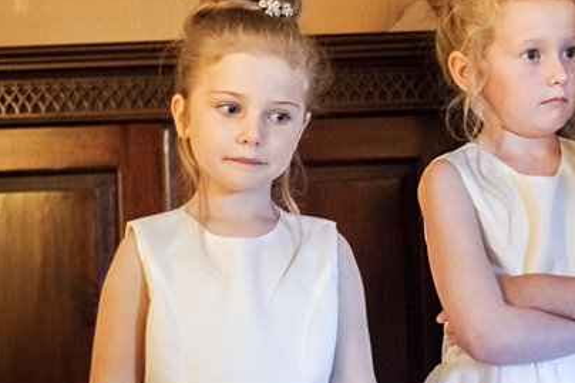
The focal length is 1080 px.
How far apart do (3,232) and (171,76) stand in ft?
1.26

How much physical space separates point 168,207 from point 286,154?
0.42 m

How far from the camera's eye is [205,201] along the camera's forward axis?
1.50m

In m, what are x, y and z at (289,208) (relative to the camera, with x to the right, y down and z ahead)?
(0.00, 0.03, 1.65)

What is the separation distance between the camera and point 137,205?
70.9 inches

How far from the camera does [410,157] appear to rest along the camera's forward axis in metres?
1.79

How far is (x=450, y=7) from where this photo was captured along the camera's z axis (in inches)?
64.4

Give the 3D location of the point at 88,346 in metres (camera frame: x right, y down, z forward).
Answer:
(-0.33, 0.26, 1.80)

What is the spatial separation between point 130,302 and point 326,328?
26 centimetres

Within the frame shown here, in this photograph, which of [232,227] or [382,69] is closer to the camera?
[232,227]

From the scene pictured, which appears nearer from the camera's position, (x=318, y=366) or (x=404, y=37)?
(x=318, y=366)

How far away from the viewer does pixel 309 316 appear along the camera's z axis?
4.72ft

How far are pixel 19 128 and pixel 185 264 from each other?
53 cm

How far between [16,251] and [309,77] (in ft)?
2.08

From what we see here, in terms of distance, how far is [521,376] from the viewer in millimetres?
1533

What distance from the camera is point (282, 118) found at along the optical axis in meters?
1.43

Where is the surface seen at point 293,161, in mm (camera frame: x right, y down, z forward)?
(10, -49, 1760)

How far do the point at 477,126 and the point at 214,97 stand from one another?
1.60 ft

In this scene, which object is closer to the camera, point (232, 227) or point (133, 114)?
point (232, 227)

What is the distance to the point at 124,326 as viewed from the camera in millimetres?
1402

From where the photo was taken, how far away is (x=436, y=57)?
1.77 m
